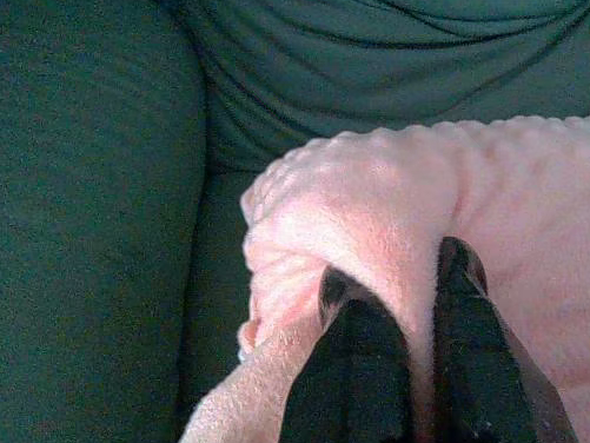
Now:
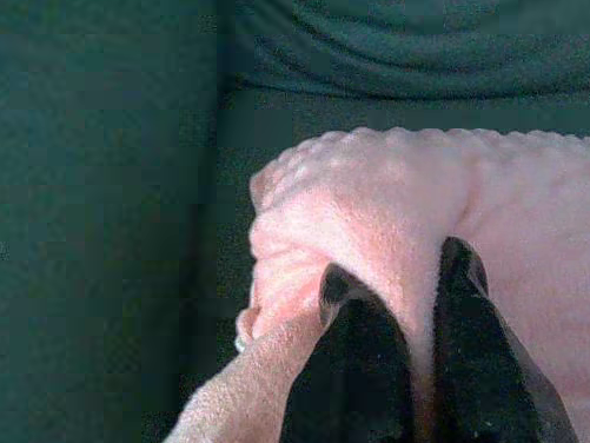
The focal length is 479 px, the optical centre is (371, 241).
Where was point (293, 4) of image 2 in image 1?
[272, 100]
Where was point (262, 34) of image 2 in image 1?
[243, 126]
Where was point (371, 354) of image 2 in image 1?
on the gripper
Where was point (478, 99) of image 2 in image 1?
hidden
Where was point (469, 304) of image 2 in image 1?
on the gripper
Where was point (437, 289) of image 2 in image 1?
on the gripper
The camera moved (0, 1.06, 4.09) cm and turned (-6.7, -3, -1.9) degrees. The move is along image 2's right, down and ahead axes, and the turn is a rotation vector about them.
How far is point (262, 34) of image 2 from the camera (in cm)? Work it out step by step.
Match in image 1: (243, 126)
Lens distortion: small
Without the rotation = (243, 126) rotated by (6.7, 3, 1.9) degrees = (270, 63)
Disparity in y = 63 - 34 = 29 px
Pixels from centre = 63 - 241 = -178 px
Depth = (focal length * move down - pixels from centre * move ahead) / disparity = (479 * 1.06 - (-178) * 4.09) / 29 = (507.74 - (-728.02)) / 29 = 1235.76 / 29 = 42.6 cm
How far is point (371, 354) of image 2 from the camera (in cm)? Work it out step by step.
Match in image 1: it moves with the camera, so can't triangulate
Estimated depth ~ 6.5 cm
